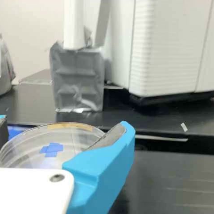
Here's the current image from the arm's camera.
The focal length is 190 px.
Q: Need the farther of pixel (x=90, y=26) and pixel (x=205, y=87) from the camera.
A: pixel (x=90, y=26)
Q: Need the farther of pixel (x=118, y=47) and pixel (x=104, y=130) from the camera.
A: pixel (x=118, y=47)
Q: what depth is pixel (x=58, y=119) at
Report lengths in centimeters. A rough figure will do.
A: 34
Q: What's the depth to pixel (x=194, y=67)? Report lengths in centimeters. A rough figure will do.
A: 35
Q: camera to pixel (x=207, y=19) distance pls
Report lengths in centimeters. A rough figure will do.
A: 32
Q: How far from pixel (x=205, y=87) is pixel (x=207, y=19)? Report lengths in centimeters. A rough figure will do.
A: 13
